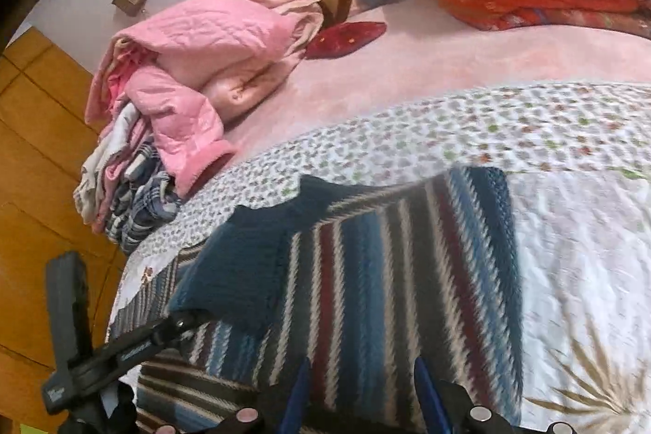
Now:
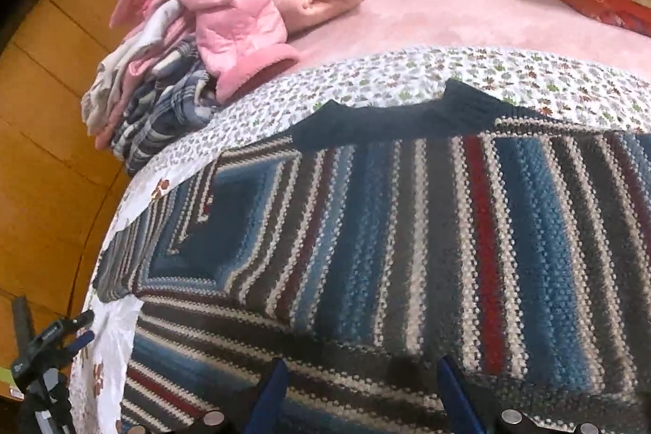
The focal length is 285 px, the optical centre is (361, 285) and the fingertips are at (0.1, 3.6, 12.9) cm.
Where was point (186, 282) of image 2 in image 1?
[172, 353]
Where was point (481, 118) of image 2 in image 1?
[319, 208]
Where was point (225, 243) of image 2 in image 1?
[192, 322]
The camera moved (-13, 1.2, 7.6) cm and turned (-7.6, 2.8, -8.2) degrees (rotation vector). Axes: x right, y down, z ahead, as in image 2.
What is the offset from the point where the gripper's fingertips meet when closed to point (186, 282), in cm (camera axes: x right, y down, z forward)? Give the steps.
Same point in image 1: (172, 353)
Lens distortion: too large to triangulate
Depth ~ 23.9 cm
Right of the camera ~ -17.0 cm
Down from the camera ~ -0.3 cm
From the fingertips = (right, down, depth) - fingertips = (-17.0, -0.3, 23.9) - (0.1, 3.6, 12.9) = (-17.1, -3.9, 11.0) cm
Between the fingers? no
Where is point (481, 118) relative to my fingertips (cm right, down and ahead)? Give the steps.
Same point in image 1: (319, 208)
Lens distortion: too large to triangulate
Depth ~ 17.2 cm
Right of the camera ~ 8.9 cm
Down from the camera ~ -12.4 cm
From the fingertips = (right, down, depth) - fingertips = (8.9, -12.4, 17.2) - (0.1, 3.6, 12.9) = (8.8, -16.0, 4.3) cm
Between the fingers? no
